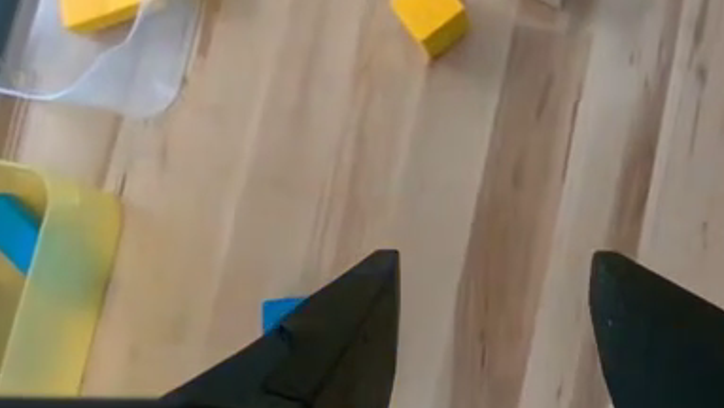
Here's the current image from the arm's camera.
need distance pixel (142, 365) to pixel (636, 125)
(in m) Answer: roughly 0.306 m
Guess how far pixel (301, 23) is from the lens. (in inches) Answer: roughly 14.4 in
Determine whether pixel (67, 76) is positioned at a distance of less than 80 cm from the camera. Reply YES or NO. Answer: YES
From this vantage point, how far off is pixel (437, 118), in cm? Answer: roughly 33.6 cm
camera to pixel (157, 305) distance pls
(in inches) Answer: roughly 14.7 in
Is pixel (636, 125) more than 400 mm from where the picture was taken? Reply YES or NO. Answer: NO
